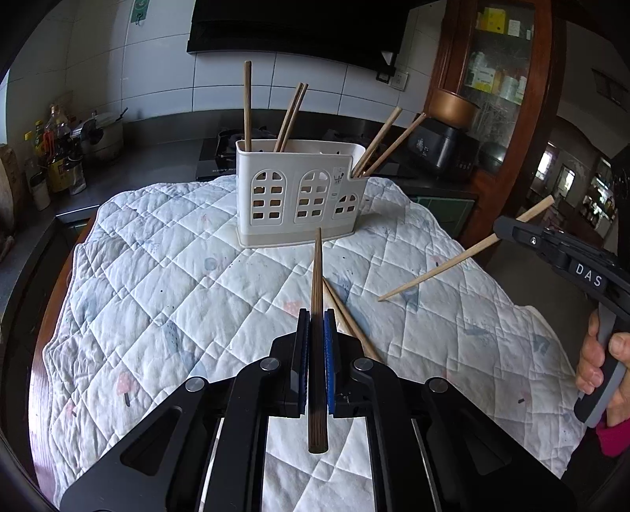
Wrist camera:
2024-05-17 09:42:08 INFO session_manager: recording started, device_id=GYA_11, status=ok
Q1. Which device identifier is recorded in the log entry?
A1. The device identifier recorded in the log entry is GYA_11.

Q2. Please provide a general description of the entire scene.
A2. A gripper with black jaws holds a wooden chopstick above a white quilted cloth, on which a white basket containing several more chopsticks stands. A hand on the right operates a second black device that holds another chopstick. Behind them are a dark countertop, bottles, white wall tiles and a wooden cabinet with glass panels.

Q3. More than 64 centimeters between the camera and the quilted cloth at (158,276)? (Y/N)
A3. N

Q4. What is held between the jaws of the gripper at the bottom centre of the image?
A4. A wooden chopstick

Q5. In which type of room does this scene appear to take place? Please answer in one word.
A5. Kitchen

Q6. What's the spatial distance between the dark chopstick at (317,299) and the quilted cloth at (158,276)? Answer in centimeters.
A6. 25.5 centimeters

